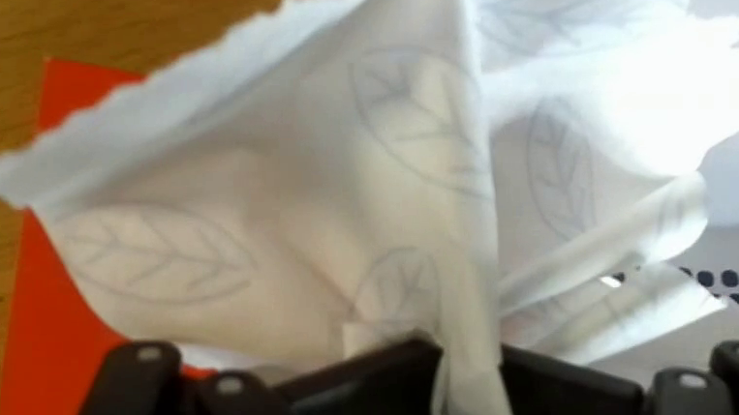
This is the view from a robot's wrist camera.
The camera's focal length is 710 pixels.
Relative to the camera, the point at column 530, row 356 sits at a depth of 5.4 inches.
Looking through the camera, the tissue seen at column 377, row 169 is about 5.8 inches away.
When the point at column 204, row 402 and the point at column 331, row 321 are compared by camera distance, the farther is the point at column 331, row 321.
